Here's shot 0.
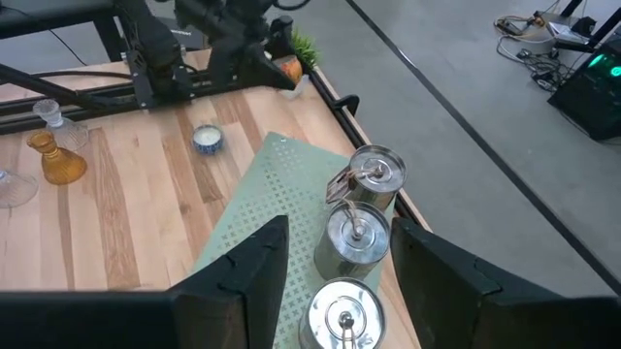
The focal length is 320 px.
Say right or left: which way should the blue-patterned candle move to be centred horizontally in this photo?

right

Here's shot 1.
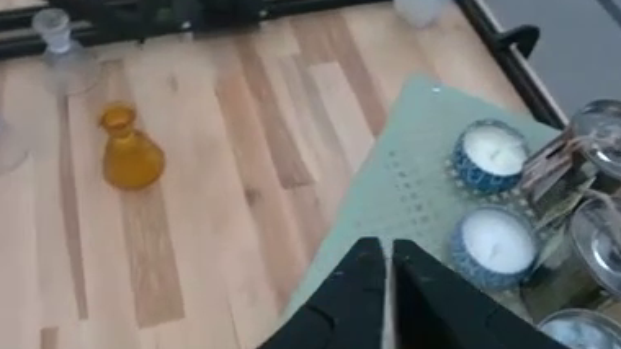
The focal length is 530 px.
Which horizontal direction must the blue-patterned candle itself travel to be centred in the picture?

left

